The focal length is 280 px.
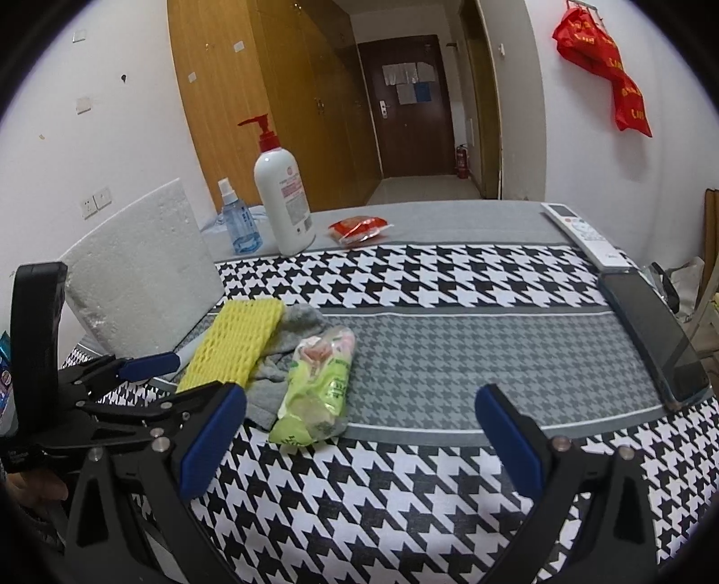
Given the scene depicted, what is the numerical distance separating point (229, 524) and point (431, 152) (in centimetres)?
388.5

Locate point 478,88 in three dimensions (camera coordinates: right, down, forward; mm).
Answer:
(1055, -1937, 1715)

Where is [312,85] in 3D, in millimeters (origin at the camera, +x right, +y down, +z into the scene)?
(-335, -1532, 1443)

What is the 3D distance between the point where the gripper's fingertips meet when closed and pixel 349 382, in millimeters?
63

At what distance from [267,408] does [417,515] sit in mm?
113

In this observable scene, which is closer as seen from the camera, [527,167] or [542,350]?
[542,350]

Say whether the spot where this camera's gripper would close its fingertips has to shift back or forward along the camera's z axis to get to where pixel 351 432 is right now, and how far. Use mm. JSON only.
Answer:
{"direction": "forward", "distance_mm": 28}

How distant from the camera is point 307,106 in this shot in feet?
4.67

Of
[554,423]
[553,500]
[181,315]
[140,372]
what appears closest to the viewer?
[553,500]

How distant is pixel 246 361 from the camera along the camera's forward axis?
18.5 cm

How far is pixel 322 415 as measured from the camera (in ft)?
0.46

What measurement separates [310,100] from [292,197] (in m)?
1.68

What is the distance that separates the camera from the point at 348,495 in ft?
0.41

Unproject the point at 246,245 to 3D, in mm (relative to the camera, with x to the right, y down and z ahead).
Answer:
(-182, -97, 410)

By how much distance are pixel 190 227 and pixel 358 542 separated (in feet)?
1.06

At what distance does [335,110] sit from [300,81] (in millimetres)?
643

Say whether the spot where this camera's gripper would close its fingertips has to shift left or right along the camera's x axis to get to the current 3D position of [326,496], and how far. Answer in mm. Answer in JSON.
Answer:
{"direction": "left", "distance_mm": 20}

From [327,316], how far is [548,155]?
47.48 inches

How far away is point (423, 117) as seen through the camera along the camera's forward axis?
2.88 meters

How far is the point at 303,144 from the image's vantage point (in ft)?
4.68

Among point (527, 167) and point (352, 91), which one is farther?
point (352, 91)

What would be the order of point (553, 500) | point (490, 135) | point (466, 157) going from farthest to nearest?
1. point (466, 157)
2. point (490, 135)
3. point (553, 500)

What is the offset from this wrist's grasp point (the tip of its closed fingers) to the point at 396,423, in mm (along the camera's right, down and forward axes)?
(21, 36, 27)

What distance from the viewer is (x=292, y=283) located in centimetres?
31.1

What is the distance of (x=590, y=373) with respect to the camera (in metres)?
0.14

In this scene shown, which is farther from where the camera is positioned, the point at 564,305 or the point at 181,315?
the point at 181,315

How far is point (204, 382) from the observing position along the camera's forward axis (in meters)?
0.18
